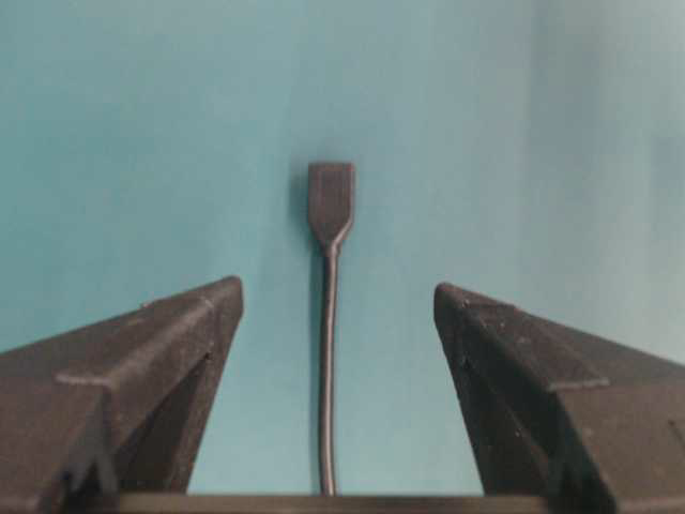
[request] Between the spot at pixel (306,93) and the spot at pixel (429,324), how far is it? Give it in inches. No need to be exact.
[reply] My estimate is 4 inches.
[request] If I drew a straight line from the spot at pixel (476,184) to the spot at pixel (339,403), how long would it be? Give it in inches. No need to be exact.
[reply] It's about 4 inches.
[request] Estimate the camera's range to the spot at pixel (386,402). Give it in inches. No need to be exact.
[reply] Somewhere near 10 inches.
